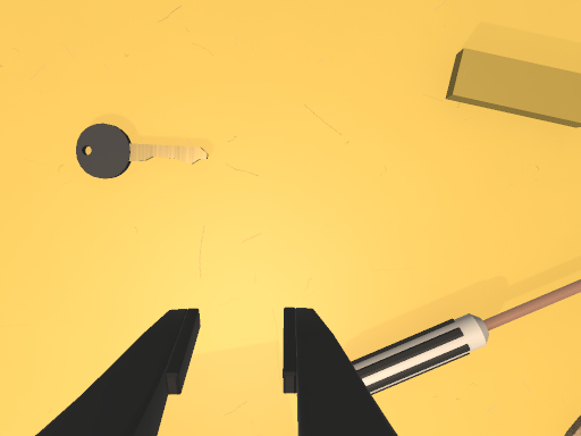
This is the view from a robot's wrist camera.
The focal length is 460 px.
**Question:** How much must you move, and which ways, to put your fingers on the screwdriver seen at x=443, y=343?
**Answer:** right by 7.1 cm, then down by 6.1 cm, then forward by 6.9 cm

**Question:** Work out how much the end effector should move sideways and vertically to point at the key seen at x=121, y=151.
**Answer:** left by 5.9 cm, then up by 0.7 cm

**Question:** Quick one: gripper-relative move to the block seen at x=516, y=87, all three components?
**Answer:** right by 9.8 cm, then up by 3.3 cm, then forward by 10.4 cm

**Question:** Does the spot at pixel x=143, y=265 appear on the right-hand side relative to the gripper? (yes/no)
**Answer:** no

